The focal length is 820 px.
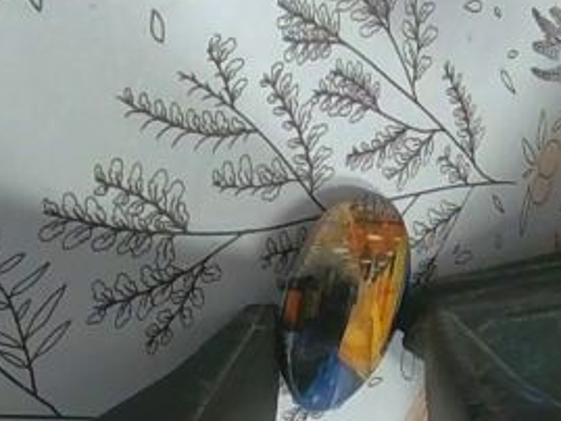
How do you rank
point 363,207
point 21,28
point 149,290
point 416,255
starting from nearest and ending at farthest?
point 21,28
point 149,290
point 363,207
point 416,255

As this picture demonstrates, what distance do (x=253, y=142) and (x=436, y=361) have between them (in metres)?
0.047

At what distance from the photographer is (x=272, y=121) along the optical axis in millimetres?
140

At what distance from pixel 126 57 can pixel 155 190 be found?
0.070ft

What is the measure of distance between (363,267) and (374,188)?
1.9 cm

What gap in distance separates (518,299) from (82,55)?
10.3 cm

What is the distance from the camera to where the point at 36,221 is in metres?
0.117

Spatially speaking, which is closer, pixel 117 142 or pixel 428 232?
pixel 117 142

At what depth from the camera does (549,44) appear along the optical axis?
19.0 cm

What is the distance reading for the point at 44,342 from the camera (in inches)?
4.86

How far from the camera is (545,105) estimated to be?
0.647 feet

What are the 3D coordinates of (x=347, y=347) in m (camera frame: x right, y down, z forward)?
(0.013, 0.026, 0.153)

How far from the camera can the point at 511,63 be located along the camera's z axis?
182 millimetres

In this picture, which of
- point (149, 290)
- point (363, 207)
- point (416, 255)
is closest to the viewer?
point (149, 290)

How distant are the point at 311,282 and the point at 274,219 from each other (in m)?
0.013

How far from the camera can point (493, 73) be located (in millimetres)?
178

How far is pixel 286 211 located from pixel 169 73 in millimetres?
36

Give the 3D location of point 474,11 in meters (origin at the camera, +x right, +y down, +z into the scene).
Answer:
(0.040, -0.041, 0.168)

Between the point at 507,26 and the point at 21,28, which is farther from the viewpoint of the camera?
the point at 507,26

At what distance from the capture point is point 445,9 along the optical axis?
0.161 metres

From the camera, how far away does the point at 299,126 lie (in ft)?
0.474

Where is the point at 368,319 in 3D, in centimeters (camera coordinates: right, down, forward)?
(1.7, 2.1, 15.5)

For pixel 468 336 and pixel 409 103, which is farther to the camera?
pixel 409 103
